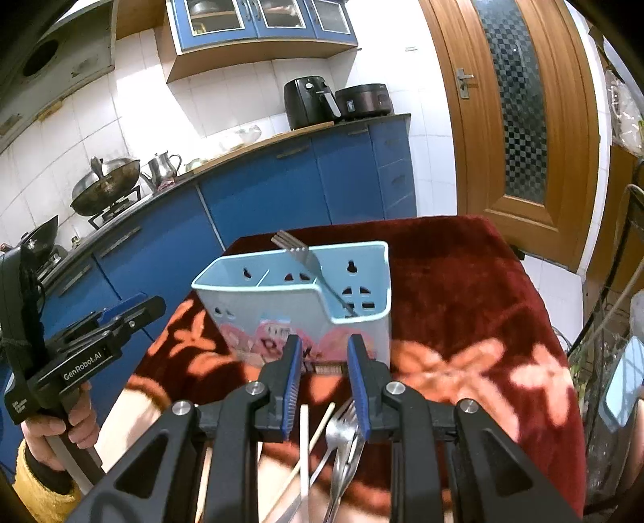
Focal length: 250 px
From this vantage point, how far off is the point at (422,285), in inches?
Approximately 11.9 inches.

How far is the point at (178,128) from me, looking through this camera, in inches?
Approximately 34.1 inches.

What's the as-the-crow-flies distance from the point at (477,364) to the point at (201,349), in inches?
Approximately 13.7 inches.

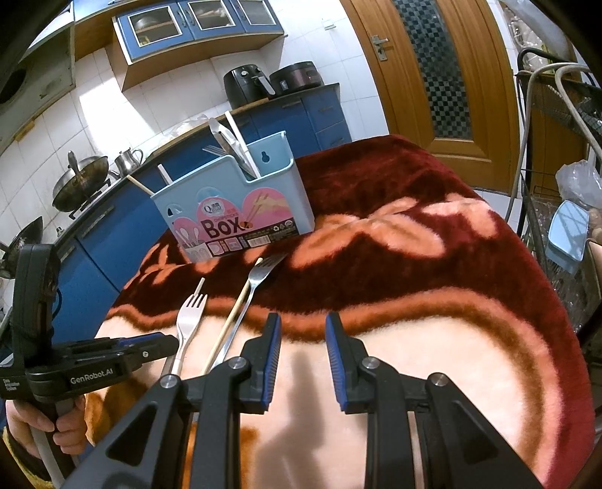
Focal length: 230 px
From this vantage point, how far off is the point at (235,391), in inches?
Approximately 2.6 inches.

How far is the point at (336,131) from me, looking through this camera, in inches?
Approximately 51.7 inches.

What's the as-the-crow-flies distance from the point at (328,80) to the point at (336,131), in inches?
Approximately 15.6 inches.

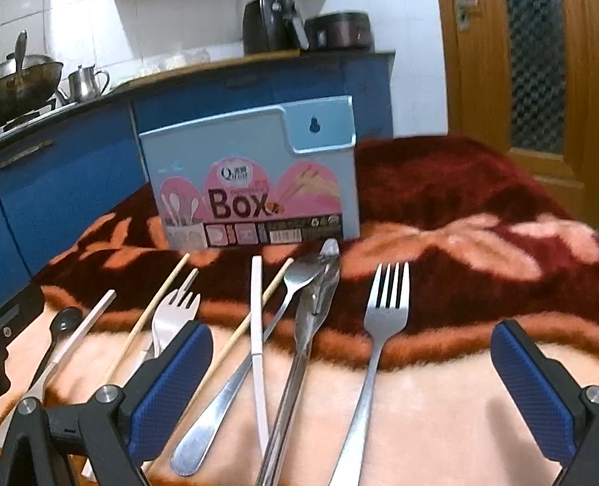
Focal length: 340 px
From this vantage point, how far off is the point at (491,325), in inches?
Approximately 6.0 inches.

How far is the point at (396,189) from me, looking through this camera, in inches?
Approximately 13.1 inches.

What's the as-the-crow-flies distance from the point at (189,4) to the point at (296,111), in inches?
Approximately 51.9 inches.

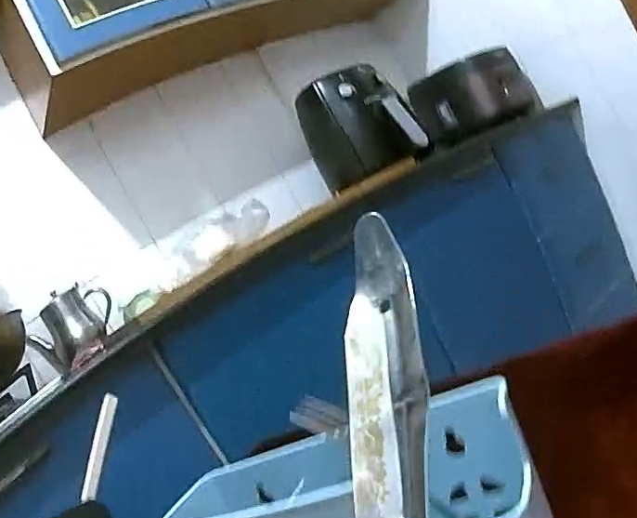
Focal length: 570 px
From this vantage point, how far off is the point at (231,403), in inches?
Approximately 32.9 inches.

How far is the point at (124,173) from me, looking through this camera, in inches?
Approximately 52.7 inches.

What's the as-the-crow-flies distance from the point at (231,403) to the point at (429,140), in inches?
Approximately 29.1 inches.

